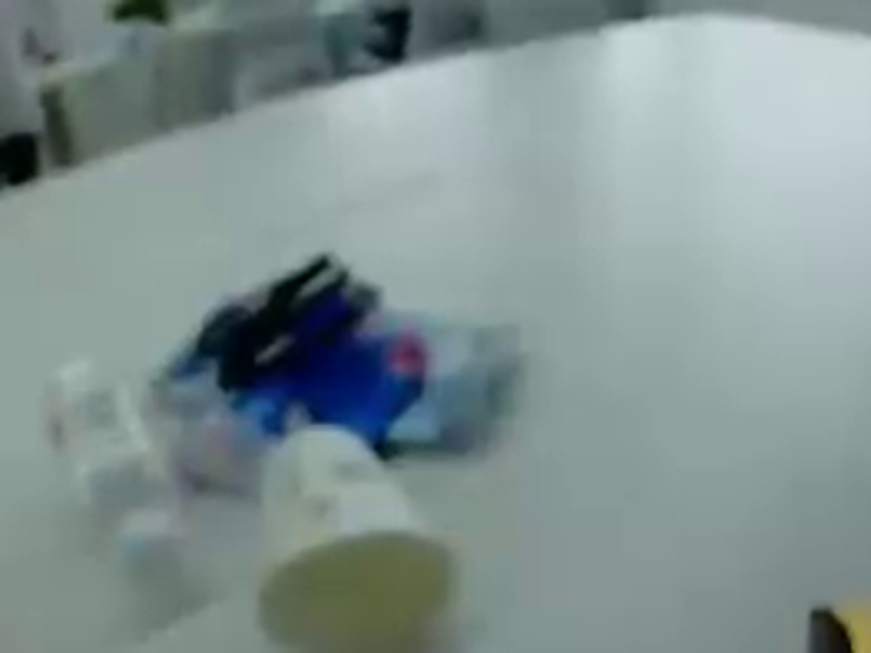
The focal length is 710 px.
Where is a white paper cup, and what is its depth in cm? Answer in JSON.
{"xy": [356, 585], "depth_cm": 24.3}
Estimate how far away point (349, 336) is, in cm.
40.8
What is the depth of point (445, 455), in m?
0.358
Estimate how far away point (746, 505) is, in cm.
29.2
